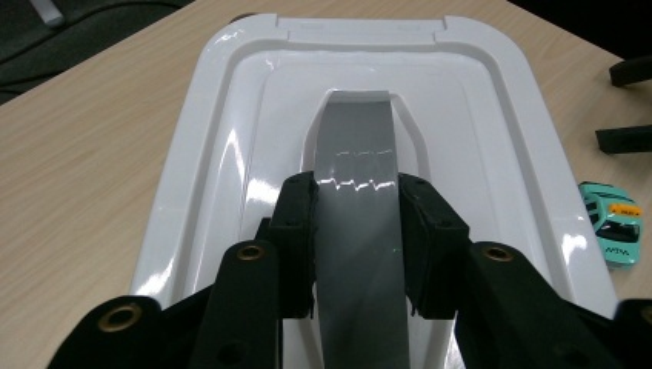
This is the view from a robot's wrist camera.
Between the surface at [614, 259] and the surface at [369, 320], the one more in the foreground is the surface at [369, 320].
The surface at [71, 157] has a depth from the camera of 30.2 centimetres.
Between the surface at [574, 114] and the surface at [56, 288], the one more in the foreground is the surface at [56, 288].
